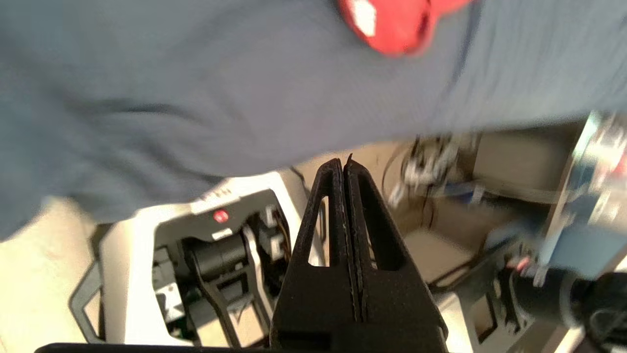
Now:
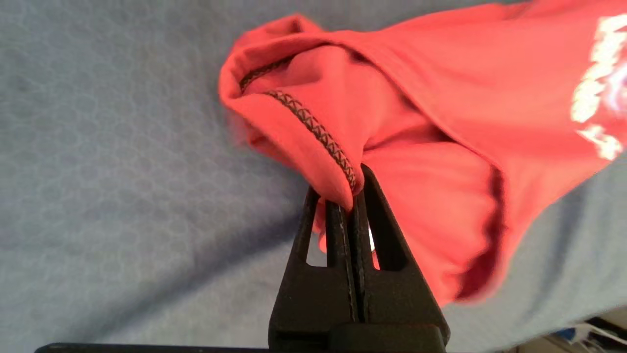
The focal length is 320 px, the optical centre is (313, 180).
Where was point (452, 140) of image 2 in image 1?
out of view
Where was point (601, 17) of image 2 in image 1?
out of view
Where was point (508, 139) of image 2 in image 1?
out of view
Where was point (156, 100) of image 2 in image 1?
out of view
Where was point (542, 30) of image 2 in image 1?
out of view
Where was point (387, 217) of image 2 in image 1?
on the gripper
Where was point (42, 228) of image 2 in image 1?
out of view
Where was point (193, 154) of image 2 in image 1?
out of view
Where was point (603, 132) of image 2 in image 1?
out of view
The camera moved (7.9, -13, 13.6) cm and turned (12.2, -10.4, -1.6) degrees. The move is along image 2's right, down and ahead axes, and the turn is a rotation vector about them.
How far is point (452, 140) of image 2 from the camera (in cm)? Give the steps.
Match in image 1: out of view, so can't triangulate
Estimated depth ≈ 16.1 cm
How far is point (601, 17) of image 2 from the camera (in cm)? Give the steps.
Match in image 1: out of view, so can't triangulate
Estimated depth ≈ 18.1 cm
